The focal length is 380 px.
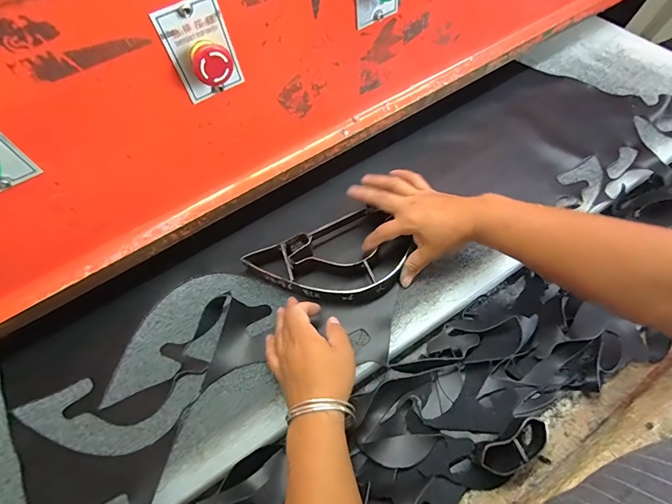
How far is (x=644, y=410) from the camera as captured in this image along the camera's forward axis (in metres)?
0.372

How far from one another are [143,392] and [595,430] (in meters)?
0.502

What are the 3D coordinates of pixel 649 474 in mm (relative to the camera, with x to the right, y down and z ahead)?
(186, 132, 215)

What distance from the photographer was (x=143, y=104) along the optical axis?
37.9 centimetres

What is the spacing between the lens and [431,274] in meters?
0.488

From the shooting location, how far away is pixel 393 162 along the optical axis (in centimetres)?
62.9

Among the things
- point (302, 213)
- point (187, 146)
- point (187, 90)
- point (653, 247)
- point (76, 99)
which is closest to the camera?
point (653, 247)

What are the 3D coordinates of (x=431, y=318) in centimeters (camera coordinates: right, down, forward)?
(11.9, 8.3, 46.1)

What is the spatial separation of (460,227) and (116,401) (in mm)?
440

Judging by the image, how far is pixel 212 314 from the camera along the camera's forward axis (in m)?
0.481

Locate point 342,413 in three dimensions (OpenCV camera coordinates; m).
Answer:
(0.006, 0.150, 0.349)

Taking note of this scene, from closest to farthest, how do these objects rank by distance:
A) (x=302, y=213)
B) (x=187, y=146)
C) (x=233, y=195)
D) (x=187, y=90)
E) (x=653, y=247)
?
(x=653, y=247)
(x=187, y=90)
(x=187, y=146)
(x=233, y=195)
(x=302, y=213)

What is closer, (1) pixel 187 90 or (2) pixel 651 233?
(2) pixel 651 233

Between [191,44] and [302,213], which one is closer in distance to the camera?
[191,44]

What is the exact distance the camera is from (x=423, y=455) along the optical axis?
1.301ft

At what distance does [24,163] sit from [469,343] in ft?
1.614

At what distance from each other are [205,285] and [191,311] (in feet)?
0.125

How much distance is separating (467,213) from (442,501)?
0.960 feet

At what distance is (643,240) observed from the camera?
31.8cm

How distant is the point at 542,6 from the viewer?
718 millimetres

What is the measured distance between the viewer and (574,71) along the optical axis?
2.144 ft

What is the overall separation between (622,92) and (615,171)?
20.3 centimetres

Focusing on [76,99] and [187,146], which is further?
[187,146]
